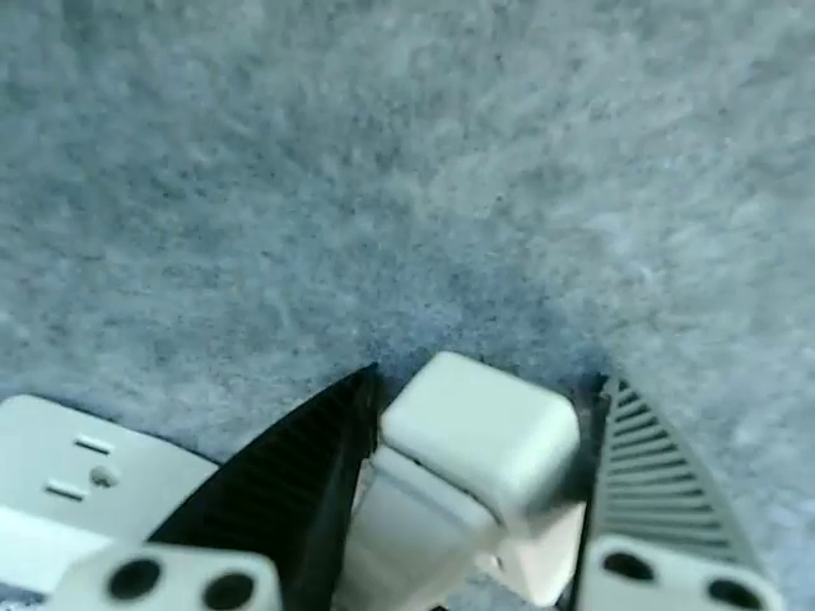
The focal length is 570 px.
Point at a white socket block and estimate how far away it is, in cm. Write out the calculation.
Pixel: (499, 435)
Edge pixels: (451, 481), (521, 381)
Apparent size = √((521 - 451)² + (481 - 381)²) = 122 px
True size ≈ 2.2 cm
Depth = focal length × true size / apparent size = 570 × 2.2 / 122 = 10.3 cm
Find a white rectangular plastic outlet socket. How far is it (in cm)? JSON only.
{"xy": [85, 483], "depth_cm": 11.1}
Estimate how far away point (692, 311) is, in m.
0.11
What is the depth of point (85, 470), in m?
0.11
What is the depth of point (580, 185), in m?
0.10
